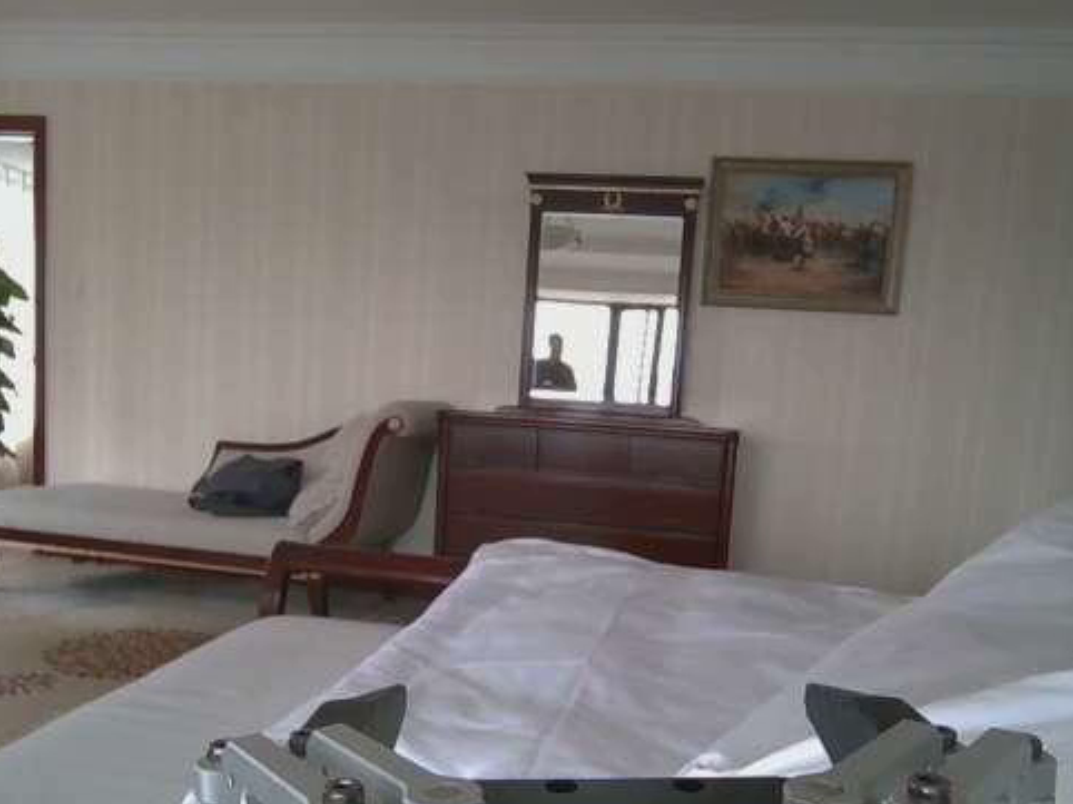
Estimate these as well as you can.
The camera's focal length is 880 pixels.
Lengthwise, the black fabric comes in at around 1.4 feet.
